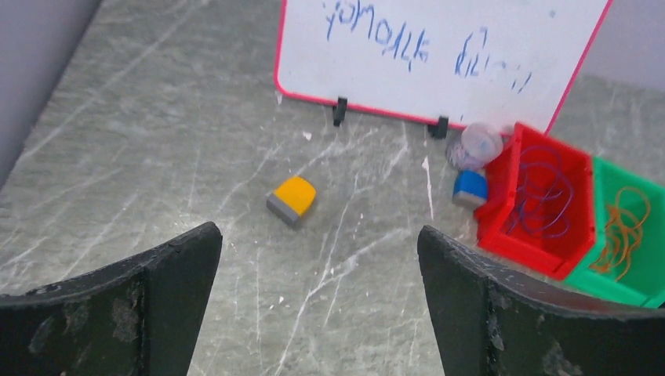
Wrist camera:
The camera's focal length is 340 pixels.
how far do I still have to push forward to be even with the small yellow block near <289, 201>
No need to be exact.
About 0.16 m
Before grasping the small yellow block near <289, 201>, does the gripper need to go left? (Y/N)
Y
